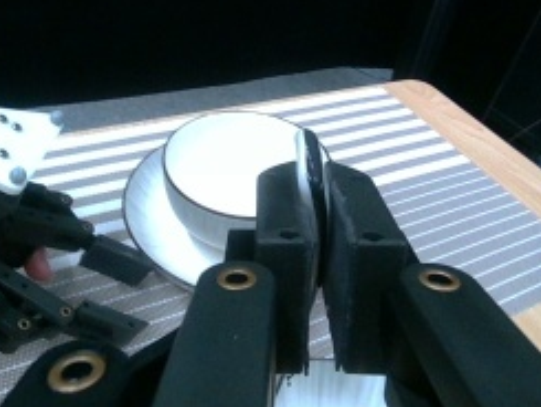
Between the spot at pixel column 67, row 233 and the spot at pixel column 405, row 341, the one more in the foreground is the spot at pixel column 405, row 341.
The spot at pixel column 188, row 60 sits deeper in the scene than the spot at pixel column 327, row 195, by 132.3 cm.
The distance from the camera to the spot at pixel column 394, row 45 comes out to 168.7 cm.
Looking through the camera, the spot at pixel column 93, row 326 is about 25.0 cm away.
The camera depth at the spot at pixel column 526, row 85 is 135.2 cm.
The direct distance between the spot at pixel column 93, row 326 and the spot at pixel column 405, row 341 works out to 21.3 cm.
